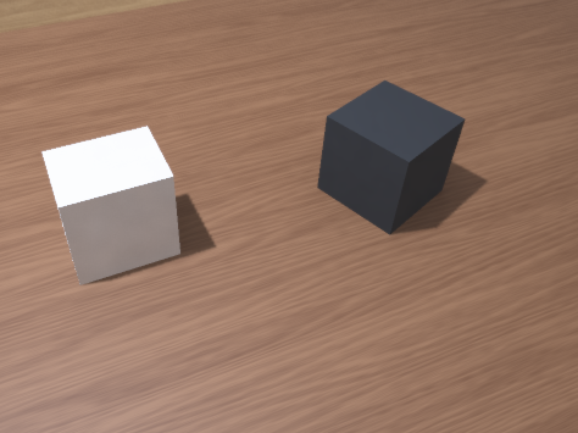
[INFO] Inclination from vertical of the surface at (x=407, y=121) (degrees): 90
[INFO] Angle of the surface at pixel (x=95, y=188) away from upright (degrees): 90
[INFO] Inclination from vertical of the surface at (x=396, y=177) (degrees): 0
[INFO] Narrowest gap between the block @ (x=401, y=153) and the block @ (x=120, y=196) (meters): 0.098
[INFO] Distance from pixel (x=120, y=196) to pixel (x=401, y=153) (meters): 0.149
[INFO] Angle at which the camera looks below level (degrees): 45
